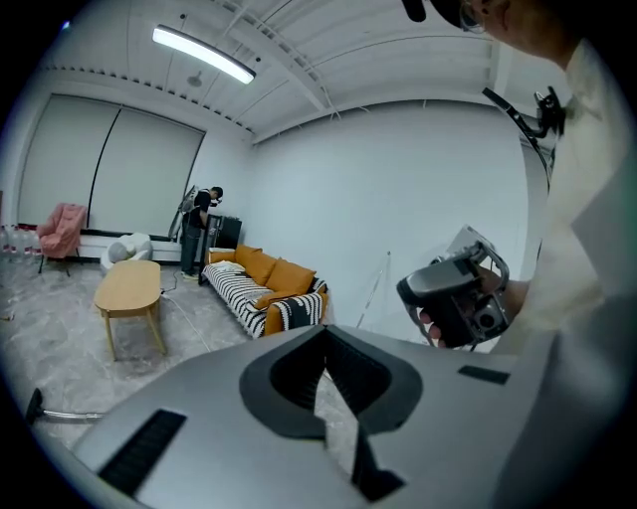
> Judge whether point (310, 277) lies more than 2 ft away from the camera. Return a boolean.
true
> Judge whether point (239, 211) lies more than 5 ft away from the camera. Return a boolean.
true
> Judge whether point (275, 313) lies more than 4 ft away from the camera. Return a boolean.
false
